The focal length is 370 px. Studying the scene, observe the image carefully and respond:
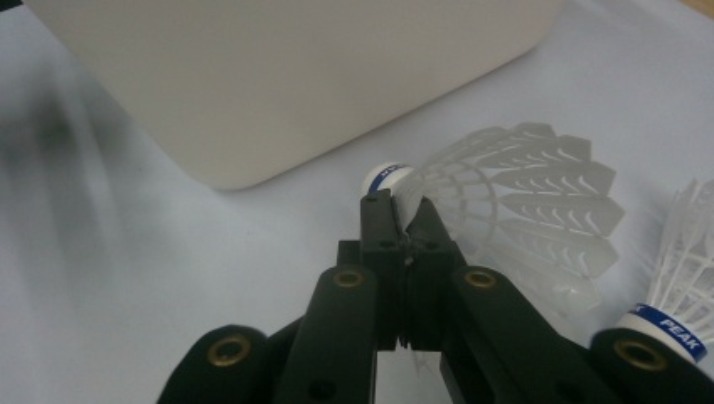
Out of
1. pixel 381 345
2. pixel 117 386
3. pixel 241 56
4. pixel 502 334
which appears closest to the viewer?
pixel 502 334

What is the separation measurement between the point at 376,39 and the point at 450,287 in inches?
4.45

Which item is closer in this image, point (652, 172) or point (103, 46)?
point (103, 46)

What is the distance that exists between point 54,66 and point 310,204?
220 millimetres

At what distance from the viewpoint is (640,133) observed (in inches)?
8.22

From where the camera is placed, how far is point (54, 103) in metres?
0.240

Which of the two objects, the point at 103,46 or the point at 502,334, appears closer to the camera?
the point at 502,334

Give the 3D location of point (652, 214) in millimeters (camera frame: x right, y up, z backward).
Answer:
(152, -7, -186)

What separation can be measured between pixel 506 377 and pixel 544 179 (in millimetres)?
114

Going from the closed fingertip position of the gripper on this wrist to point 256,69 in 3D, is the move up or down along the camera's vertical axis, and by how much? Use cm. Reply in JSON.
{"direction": "up", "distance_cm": 5.4}

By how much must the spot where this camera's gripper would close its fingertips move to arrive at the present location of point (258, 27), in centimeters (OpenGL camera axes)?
(-4.1, 6.3, -0.6)

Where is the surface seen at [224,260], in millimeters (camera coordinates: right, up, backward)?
(-66, -30, -184)

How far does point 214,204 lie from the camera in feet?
0.653

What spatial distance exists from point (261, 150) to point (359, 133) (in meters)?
0.056

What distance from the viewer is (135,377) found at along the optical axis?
6.32 inches

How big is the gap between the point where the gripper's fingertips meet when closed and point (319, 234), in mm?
82

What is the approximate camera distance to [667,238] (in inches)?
6.20

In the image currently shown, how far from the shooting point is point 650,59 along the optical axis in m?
0.234

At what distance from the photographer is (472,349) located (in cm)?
6.1

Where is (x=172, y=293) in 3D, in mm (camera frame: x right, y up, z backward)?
(-89, -45, -177)

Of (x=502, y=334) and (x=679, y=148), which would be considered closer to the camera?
(x=502, y=334)

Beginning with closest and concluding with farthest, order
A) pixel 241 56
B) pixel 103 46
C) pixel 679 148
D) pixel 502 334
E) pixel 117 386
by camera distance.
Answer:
pixel 502 334 → pixel 103 46 → pixel 241 56 → pixel 117 386 → pixel 679 148

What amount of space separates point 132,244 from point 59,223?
0.047m

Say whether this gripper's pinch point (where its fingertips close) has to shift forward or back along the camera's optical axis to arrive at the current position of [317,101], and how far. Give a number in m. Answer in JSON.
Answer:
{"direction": "forward", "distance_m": 0.050}

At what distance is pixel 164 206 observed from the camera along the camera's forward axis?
20.0cm

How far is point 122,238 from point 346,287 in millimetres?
172

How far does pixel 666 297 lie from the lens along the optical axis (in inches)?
5.58
